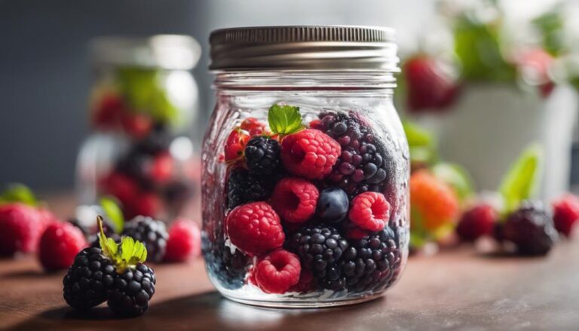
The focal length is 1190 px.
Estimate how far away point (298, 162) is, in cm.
43.4
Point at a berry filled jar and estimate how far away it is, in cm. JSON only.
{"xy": [304, 167], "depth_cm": 43.1}
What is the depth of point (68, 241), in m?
0.53
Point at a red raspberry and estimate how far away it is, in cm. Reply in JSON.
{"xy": [310, 154], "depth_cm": 42.8}
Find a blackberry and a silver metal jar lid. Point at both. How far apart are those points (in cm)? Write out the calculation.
Blackberry: at (356, 154), depth ≈ 44.2 cm
Silver metal jar lid: at (303, 48), depth ≈ 44.7 cm
Offset in the image plane ≈ 4.5 cm
Depth offset = 44.7 − 44.2 = 0.5 cm
Straight-line distance = √(offset in the image plane² + depth offset²) = √(4.5² + 0.5²) = 4.5 cm
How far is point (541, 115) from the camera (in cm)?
71.7
